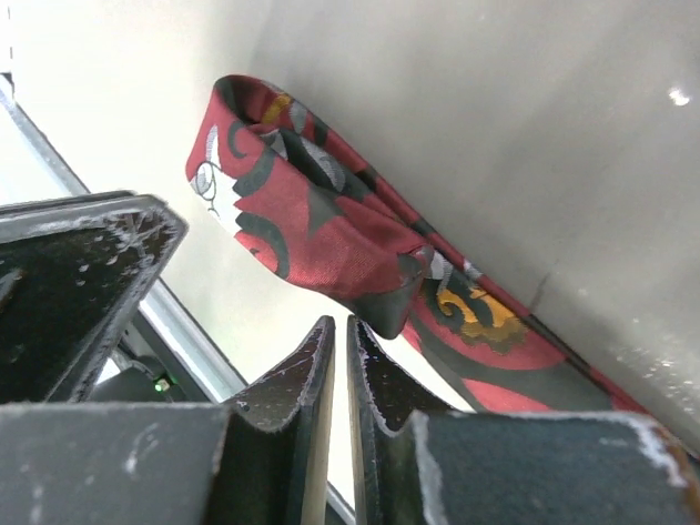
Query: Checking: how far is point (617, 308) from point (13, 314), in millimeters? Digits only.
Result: 145
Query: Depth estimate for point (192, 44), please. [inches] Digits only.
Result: 7.2
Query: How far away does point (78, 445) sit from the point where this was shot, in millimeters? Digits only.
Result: 31
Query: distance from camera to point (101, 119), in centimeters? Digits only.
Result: 24.8
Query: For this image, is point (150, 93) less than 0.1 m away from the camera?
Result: No
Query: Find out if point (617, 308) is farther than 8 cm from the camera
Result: Yes
